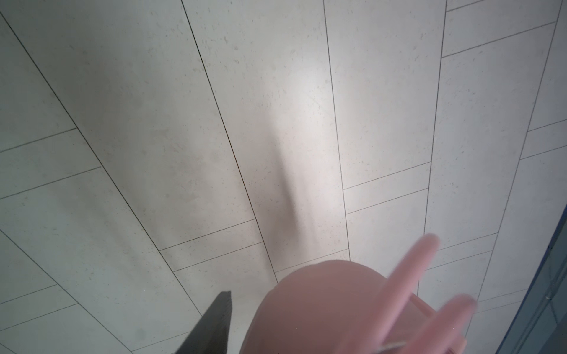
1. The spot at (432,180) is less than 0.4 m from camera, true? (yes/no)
Yes.
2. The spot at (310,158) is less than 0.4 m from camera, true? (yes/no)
Yes.
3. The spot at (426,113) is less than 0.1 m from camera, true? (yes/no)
No.
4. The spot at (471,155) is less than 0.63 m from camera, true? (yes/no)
Yes.
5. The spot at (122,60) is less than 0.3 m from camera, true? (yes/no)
Yes.
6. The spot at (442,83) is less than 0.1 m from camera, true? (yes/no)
No.
